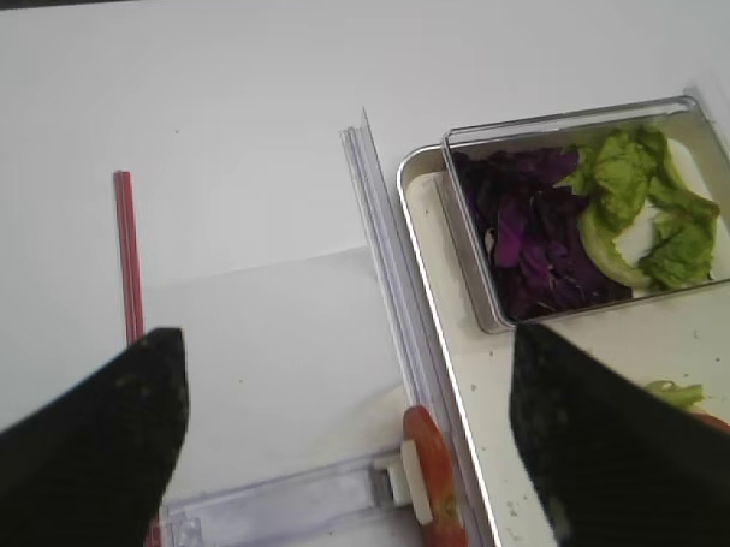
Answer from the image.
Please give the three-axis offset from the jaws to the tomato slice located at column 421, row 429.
Right by 0.040 metres, down by 0.142 metres, forward by 0.149 metres
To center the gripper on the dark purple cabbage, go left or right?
Right
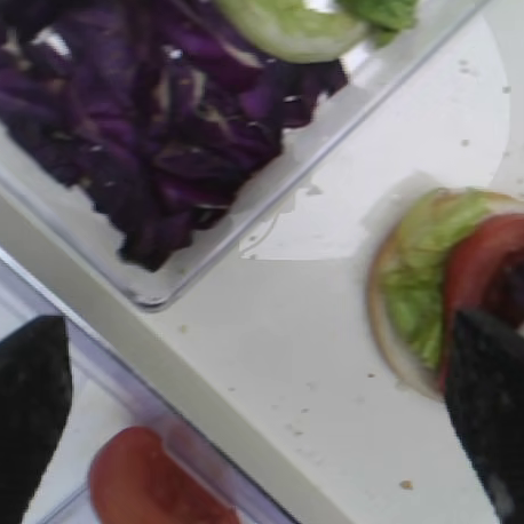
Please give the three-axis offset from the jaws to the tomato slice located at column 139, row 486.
Left by 0.044 metres, down by 0.098 metres, forward by 0.058 metres
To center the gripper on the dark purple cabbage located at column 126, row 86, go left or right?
Left
